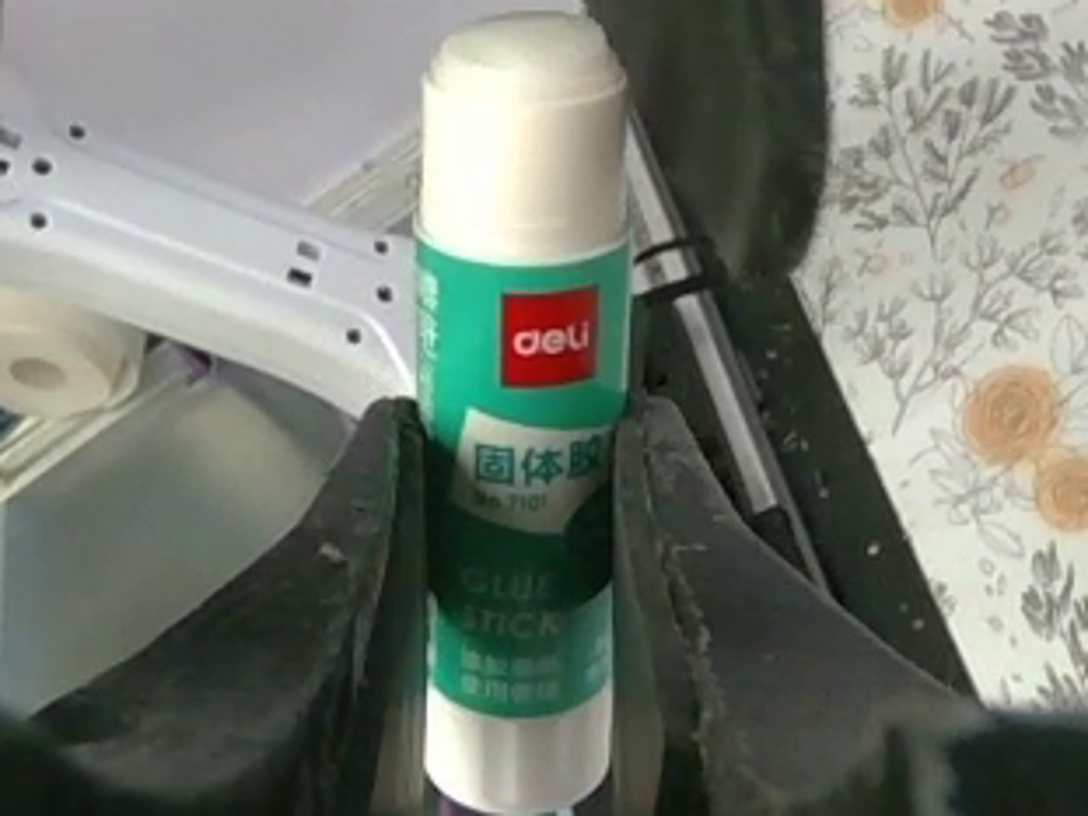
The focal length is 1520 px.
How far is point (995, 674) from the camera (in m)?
0.52
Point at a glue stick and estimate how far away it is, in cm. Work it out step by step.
Location: (523, 211)
Opposite edges: (425, 415), (617, 415)
Size in the image = 617 − 425 = 192 px
True size ≈ 1.7 cm
Depth = focal length × true size / size in the image = 1520 × 1.7 / 192 = 13.5 cm
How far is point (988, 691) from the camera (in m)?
0.52
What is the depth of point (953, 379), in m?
0.59
